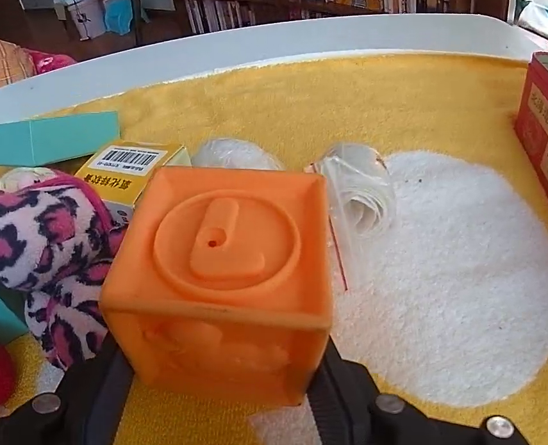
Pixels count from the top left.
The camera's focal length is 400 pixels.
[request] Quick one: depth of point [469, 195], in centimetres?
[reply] 20.7 centimetres
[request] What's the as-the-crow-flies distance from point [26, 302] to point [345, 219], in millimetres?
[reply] 148 millimetres
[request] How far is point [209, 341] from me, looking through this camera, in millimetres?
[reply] 88 millimetres
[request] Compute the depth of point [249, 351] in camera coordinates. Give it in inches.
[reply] 3.6 inches
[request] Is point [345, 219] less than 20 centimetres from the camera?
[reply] yes
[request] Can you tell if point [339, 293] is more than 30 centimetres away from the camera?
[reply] no
